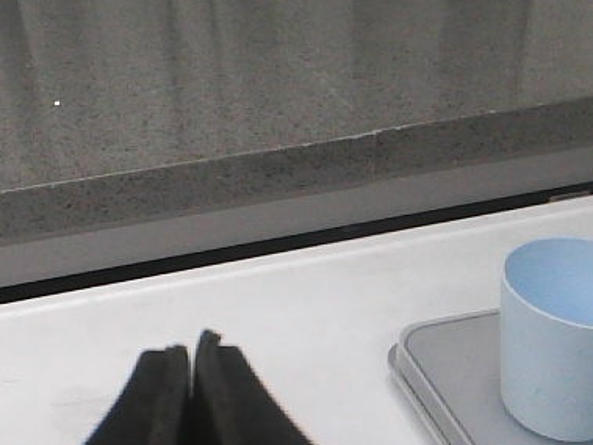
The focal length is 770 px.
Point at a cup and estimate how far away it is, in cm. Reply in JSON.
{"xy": [585, 303], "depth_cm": 39.9}
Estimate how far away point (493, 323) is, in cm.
46.9
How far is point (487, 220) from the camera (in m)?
0.65
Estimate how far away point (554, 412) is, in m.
0.38
